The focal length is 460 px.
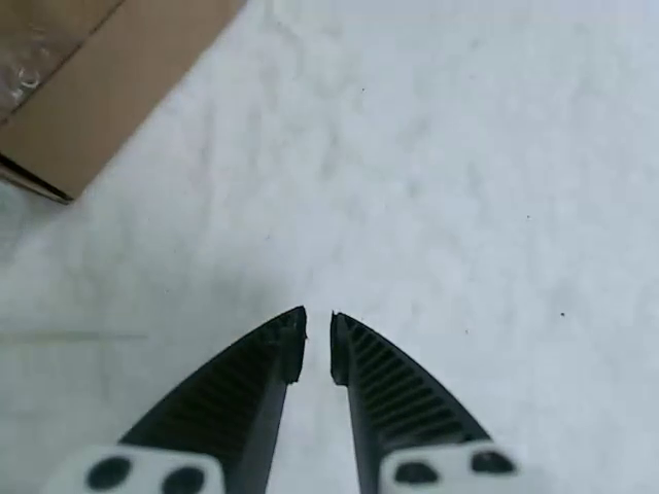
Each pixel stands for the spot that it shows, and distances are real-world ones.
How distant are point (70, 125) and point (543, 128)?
0.571 feet

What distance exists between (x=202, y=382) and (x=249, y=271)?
73 millimetres

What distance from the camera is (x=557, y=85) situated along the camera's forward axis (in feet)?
0.647

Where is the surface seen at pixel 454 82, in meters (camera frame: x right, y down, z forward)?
(0.047, -0.068, 0.191)

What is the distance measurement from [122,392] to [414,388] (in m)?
0.108

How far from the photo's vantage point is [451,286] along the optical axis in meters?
0.177

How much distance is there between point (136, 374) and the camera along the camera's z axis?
15.8 cm

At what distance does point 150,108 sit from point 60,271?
0.066m

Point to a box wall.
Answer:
(104, 93)

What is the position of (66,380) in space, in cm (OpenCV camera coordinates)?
(-9.1, 4.4, 15.5)

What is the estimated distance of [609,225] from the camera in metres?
0.189

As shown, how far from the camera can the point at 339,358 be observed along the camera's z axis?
12.2 cm

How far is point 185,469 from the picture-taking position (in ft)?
0.236

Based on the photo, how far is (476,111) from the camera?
0.624ft

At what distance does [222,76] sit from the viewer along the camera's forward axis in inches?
7.07
